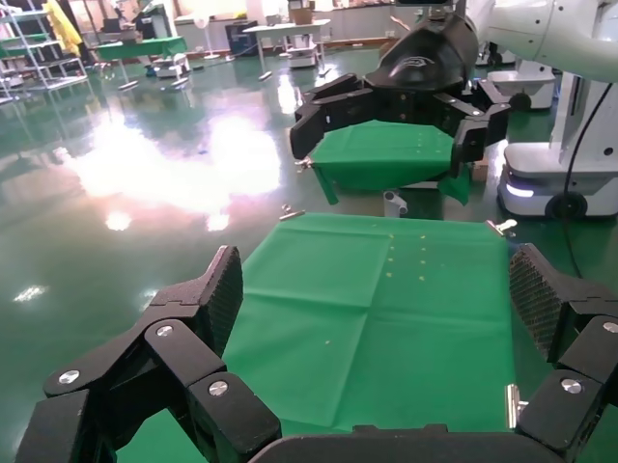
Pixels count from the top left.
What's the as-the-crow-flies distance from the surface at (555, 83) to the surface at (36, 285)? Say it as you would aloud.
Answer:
Five hundred fourteen centimetres
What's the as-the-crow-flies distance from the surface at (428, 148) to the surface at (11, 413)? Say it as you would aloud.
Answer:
One hundred ninety-six centimetres
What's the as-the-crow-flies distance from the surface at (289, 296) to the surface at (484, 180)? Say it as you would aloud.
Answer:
Two hundred forty-six centimetres
